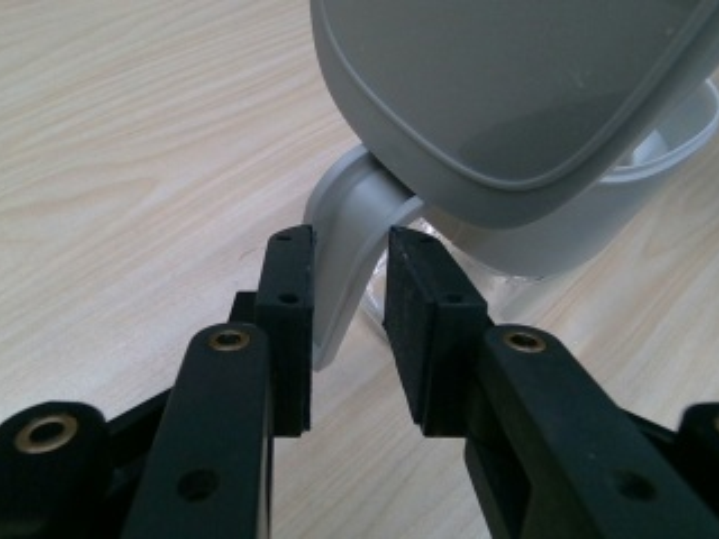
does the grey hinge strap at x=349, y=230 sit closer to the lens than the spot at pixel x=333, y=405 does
Yes
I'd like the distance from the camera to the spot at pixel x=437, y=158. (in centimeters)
About 9.6 cm.
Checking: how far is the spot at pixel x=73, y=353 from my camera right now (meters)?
Close to 0.164 m.
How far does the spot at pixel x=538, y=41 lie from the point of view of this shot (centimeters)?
Close to 7.3 cm.
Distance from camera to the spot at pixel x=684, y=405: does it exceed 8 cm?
Yes
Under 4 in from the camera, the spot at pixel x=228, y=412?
Yes
